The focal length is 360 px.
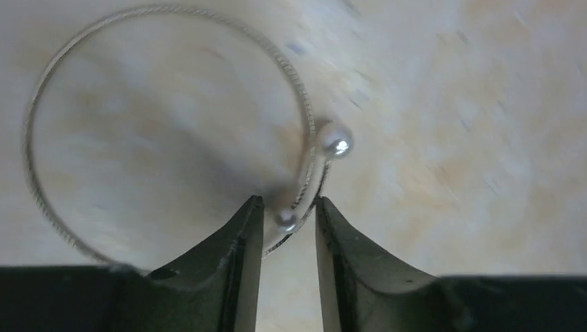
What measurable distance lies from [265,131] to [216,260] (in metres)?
0.070

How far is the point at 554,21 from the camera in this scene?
0.163 metres

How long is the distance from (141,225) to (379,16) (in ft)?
0.409

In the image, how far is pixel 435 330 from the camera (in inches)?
1.45

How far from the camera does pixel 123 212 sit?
138 millimetres

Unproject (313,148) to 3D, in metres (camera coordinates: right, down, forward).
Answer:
(0.008, -0.007, 0.151)

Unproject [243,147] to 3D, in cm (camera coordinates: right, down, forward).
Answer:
(-2.0, -0.7, 14.3)

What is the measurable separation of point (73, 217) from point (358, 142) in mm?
117

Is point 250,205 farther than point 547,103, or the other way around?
point 547,103

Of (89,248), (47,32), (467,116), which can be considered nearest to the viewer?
(47,32)

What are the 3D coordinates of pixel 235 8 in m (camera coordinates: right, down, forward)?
(-0.020, -0.055, 0.124)

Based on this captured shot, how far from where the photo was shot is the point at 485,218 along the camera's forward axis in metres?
0.194

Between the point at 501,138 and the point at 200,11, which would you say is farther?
the point at 501,138

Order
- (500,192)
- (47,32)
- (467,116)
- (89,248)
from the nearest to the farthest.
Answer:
(47,32) → (89,248) → (467,116) → (500,192)

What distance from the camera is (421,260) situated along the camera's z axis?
191 mm

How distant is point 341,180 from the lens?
6.30 inches

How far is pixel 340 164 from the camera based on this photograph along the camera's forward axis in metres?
0.157

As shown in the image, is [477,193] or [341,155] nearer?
[341,155]

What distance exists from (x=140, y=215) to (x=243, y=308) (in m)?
0.074

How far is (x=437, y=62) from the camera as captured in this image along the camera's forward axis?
15.4 centimetres

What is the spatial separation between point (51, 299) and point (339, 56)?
5.06 inches

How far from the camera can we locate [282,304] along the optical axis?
17.5cm

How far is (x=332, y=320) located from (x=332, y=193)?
0.076m
